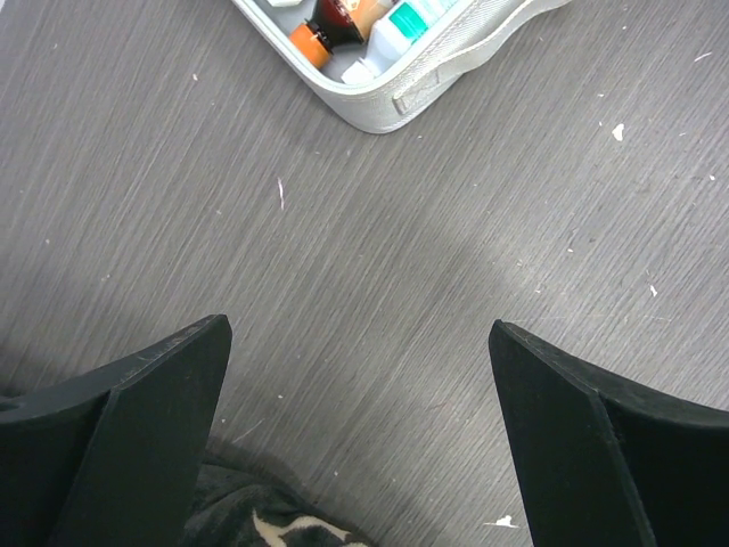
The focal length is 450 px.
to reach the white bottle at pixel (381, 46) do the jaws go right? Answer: Yes.
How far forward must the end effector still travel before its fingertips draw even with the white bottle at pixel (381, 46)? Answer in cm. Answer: 20.6 cm.
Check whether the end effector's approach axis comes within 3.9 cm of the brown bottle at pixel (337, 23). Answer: Yes.
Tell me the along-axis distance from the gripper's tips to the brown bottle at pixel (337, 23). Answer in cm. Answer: 22.9 cm.
